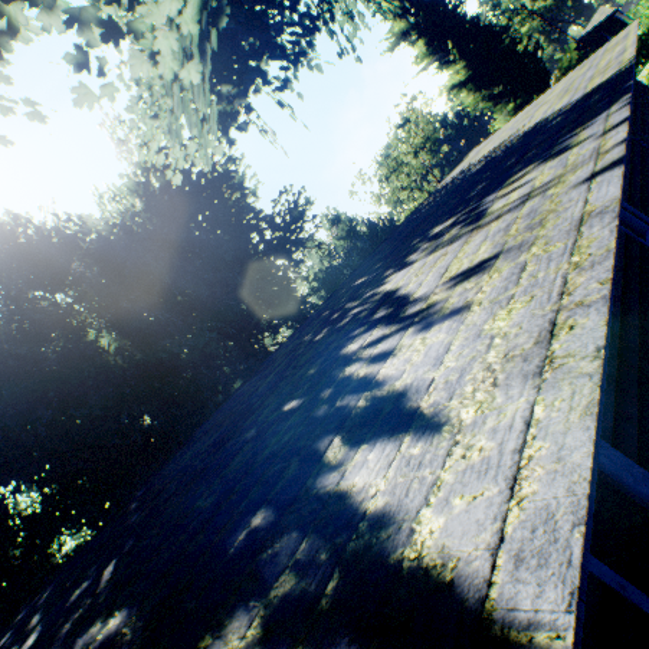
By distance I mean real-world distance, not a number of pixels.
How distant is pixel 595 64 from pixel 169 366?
797 inches

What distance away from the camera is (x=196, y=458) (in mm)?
5730

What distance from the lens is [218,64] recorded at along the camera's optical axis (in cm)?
1098

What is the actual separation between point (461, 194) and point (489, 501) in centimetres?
825

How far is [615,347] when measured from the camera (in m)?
4.11

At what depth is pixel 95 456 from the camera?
19.8 m

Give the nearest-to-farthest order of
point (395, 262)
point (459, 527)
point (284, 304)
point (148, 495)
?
point (459, 527) → point (148, 495) → point (395, 262) → point (284, 304)

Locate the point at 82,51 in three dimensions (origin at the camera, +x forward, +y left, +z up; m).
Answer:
(5.12, 2.60, 2.97)

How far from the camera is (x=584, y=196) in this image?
3169mm

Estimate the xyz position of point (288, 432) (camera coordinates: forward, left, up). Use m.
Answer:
(3.71, 0.28, -0.85)

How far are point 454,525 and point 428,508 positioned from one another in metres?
0.17

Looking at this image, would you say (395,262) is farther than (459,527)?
Yes

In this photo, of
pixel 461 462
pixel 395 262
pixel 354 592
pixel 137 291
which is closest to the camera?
pixel 354 592

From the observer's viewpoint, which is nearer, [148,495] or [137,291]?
[148,495]

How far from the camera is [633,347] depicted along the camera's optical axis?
4216 mm

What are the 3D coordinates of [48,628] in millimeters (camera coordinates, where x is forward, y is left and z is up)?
(4110, 2314, -2556)

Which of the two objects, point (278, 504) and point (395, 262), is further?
point (395, 262)

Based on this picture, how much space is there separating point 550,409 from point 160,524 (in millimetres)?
3824

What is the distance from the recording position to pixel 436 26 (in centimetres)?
3405

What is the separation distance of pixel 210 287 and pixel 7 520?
12.7m

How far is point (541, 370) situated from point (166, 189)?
23.4 metres

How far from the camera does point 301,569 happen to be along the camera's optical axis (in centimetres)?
190

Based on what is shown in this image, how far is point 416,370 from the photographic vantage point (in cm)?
277
